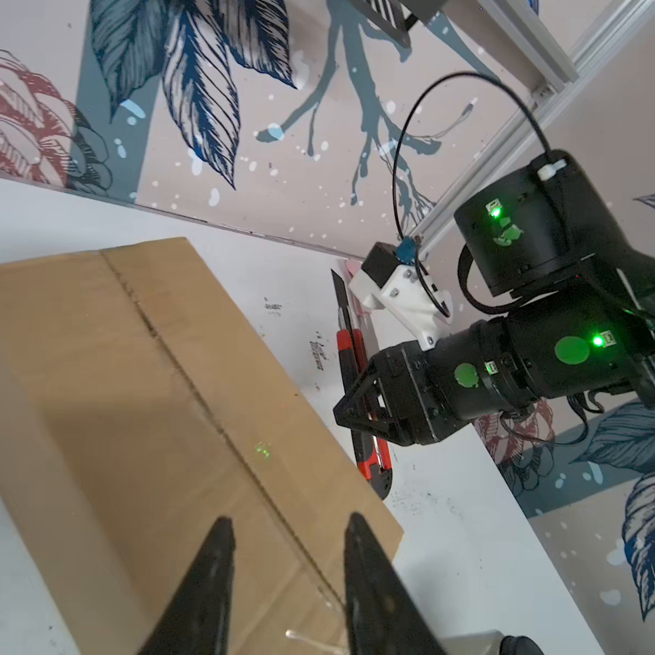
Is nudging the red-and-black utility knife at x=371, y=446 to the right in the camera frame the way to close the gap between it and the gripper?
no

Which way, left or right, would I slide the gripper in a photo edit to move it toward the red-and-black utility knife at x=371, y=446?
right

